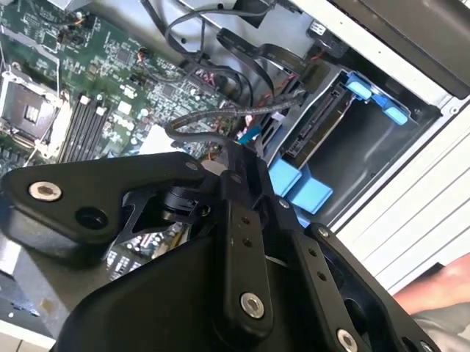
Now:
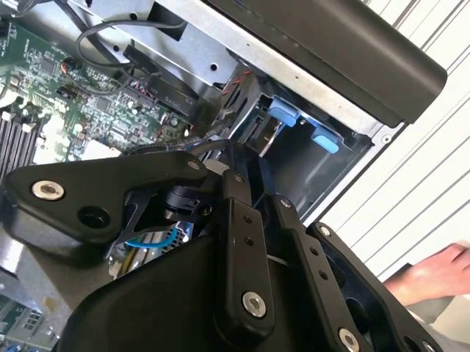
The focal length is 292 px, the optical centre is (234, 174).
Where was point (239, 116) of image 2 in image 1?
[315, 92]
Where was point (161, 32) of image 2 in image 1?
[244, 20]
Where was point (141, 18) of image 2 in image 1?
[227, 8]
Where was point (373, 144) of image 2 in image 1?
[441, 115]
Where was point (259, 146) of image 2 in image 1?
[332, 119]
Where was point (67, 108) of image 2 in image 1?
[135, 94]
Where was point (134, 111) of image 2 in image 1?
[197, 98]
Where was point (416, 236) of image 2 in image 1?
[455, 230]
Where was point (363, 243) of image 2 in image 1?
[401, 234]
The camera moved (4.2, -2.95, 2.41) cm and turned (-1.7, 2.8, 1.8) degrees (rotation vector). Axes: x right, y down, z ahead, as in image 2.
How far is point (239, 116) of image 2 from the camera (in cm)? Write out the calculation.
Match in image 1: (315, 92)
Lens distortion: small
With the camera's turn undone = (315, 92) rotated by (1.7, -2.8, -1.8) degrees = (298, 81)
Shift in x = 298 - 239 = 59 px
Pixels from centre = 298 - 234 = 64 px
Depth = (focal length * move right - pixels from centre * move ahead) / shift = (292 * 4.2 - 64 * 2.41) / 59 = (1226.4 - 154.24) / 59 = 1072.16 / 59 = 18.2 cm
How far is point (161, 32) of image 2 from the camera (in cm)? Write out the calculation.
Match in image 1: (244, 20)
Lens distortion: small
With the camera's turn undone = (244, 20) rotated by (1.7, -2.8, -1.8) degrees = (225, 9)
Shift in x = 225 - 161 = 64 px
Pixels from centre = 225 - 234 = -9 px
Depth = (focal length * move right - pixels from centre * move ahead) / shift = (292 * 4.2 - (-9) * 2.41) / 64 = (1226.4 - (-21.69)) / 64 = 1248.09 / 64 = 19.5 cm
